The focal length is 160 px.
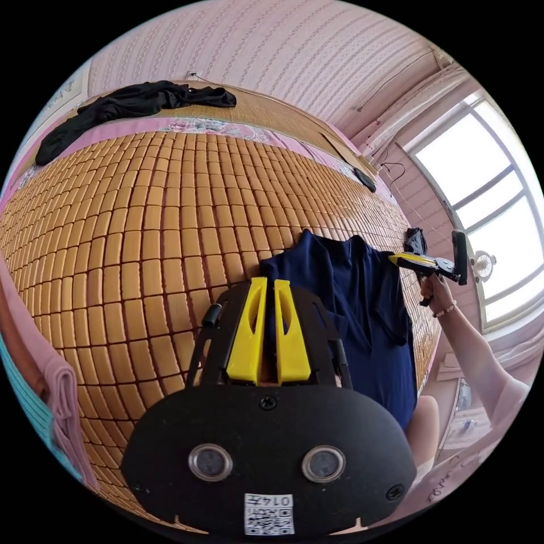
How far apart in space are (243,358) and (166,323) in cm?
12.8

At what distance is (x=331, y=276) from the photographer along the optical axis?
248 mm

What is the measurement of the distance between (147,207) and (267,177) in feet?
0.81

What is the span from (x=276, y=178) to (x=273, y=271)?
237 millimetres

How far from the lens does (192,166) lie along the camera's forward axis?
226 mm

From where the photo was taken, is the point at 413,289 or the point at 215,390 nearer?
the point at 215,390

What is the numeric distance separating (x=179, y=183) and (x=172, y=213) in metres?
0.07

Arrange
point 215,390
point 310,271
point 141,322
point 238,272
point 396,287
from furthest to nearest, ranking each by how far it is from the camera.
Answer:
point 396,287 → point 310,271 → point 238,272 → point 141,322 → point 215,390

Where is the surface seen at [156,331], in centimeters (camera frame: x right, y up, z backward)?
(-12.5, -5.7, -13.6)

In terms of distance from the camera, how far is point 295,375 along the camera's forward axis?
6.0cm

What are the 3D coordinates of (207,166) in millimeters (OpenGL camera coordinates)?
(-128, 211, -241)

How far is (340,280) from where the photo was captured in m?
0.29

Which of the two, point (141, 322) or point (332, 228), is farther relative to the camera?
point (332, 228)

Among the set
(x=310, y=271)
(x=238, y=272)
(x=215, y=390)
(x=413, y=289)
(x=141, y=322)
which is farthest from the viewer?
(x=413, y=289)

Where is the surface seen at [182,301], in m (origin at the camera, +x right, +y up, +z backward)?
(-0.103, -0.026, -0.160)

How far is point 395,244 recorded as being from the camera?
0.55m

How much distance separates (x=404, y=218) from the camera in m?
0.89

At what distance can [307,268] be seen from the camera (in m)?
0.24

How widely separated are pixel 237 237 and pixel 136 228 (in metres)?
0.14

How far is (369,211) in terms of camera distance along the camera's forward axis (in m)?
0.52

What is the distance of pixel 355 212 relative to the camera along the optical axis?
0.44 m

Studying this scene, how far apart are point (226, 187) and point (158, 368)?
11.10 inches

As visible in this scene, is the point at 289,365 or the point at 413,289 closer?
the point at 289,365
